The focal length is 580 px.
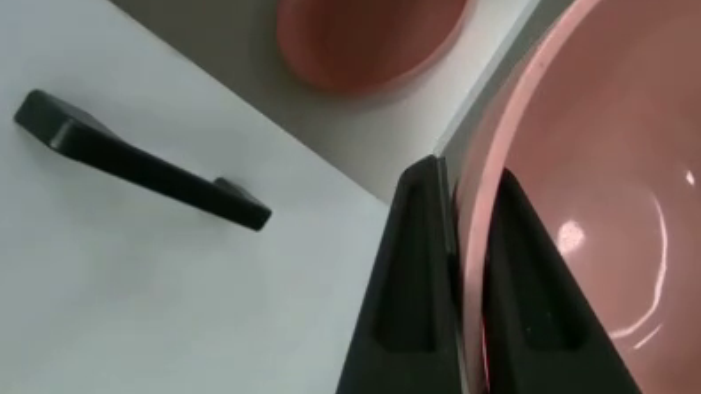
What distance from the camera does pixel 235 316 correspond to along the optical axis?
1.027 ft

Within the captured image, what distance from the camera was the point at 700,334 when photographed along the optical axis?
167mm

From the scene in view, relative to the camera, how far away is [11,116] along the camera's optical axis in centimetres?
19.2

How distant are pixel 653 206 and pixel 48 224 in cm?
20.4

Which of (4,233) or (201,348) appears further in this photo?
(201,348)

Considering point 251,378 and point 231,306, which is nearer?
point 231,306

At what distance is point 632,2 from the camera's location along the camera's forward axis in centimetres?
13.2

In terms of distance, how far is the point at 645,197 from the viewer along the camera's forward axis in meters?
0.169

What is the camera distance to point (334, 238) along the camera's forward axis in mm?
347

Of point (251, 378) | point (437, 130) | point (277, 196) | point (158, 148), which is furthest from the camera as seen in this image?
point (437, 130)

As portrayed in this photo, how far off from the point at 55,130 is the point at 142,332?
115 millimetres

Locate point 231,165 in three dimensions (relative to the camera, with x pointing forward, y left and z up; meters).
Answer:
(0.266, 0.051, 0.013)

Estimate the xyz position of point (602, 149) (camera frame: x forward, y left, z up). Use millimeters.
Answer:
(164, -74, 14)

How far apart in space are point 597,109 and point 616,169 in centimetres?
2.2

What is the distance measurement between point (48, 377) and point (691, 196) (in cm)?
24.8

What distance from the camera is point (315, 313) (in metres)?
0.368

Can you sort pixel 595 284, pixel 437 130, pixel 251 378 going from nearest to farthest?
pixel 595 284
pixel 251 378
pixel 437 130

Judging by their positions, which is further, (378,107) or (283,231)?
(378,107)

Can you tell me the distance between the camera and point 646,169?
0.167m

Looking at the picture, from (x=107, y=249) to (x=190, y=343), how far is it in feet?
0.262

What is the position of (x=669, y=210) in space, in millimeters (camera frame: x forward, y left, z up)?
(170, -99, -4)

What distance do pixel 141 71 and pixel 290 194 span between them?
10.5 centimetres

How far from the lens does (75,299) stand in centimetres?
23.7
